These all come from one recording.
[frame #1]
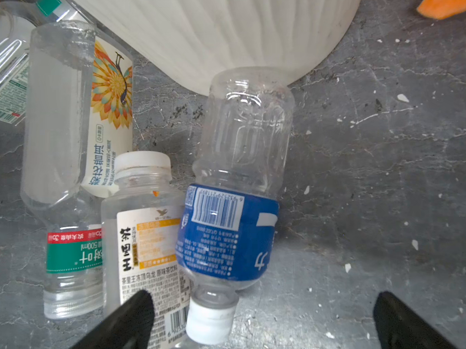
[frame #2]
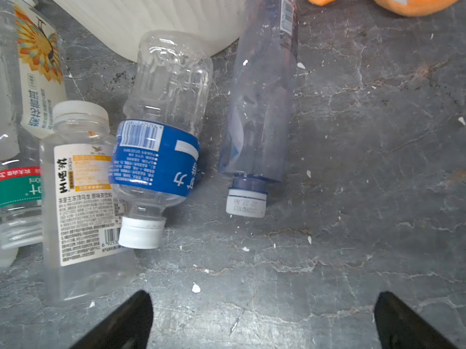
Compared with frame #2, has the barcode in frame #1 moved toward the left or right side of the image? Right
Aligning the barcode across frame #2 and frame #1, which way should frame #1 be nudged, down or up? Up
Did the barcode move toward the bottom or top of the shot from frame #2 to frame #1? Bottom
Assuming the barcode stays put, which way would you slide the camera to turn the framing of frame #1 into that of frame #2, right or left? Right
